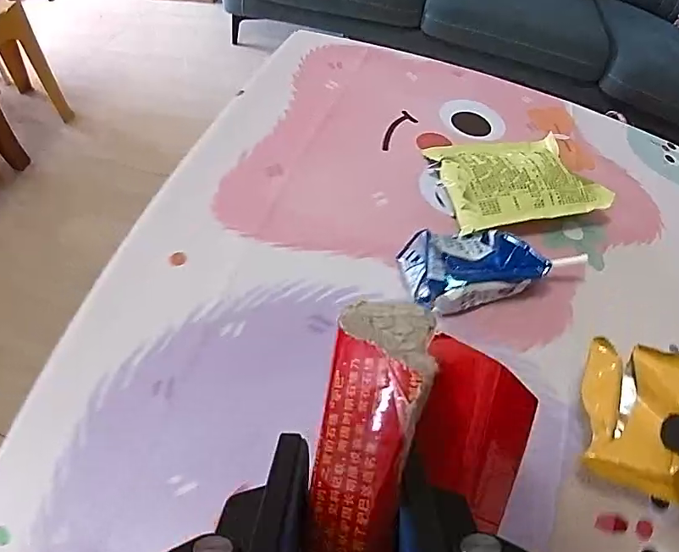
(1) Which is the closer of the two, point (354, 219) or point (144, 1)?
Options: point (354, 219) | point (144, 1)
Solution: point (354, 219)
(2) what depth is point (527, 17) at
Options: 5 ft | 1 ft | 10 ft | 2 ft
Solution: 5 ft
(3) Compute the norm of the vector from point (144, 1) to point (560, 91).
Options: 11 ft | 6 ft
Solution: 6 ft
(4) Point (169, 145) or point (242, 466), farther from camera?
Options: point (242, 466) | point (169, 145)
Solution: point (169, 145)
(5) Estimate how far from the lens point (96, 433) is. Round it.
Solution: 1 ft
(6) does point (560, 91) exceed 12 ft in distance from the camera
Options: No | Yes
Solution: No
